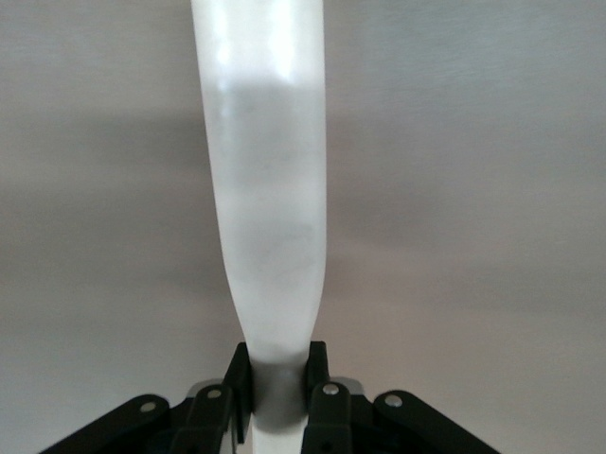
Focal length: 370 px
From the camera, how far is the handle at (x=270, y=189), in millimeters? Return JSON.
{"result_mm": 120}

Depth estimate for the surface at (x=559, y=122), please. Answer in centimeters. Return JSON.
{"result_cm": 16.7}

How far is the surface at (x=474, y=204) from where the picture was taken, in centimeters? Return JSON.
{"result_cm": 18.2}

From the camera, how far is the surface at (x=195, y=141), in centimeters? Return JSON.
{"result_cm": 18.4}

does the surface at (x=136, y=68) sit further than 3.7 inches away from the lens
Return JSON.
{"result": true}

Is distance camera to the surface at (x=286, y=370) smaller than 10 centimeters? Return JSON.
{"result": false}

